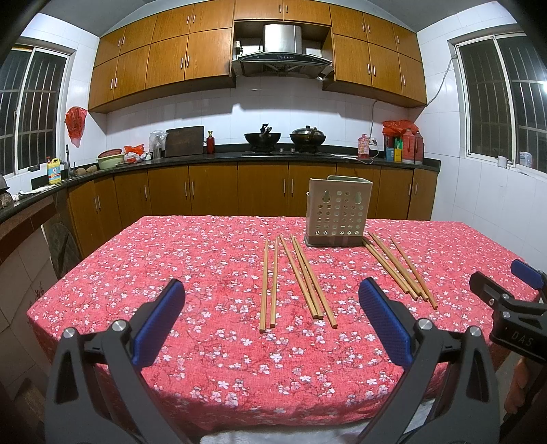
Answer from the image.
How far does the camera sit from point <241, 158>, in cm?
148.7 centimetres.
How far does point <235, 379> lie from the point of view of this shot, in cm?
16.1 centimetres.
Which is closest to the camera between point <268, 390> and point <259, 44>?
Point <268, 390>.
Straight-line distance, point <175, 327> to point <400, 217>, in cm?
201.9 centimetres.
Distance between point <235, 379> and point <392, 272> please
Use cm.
31.0 centimetres.
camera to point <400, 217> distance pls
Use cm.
173.1 centimetres.
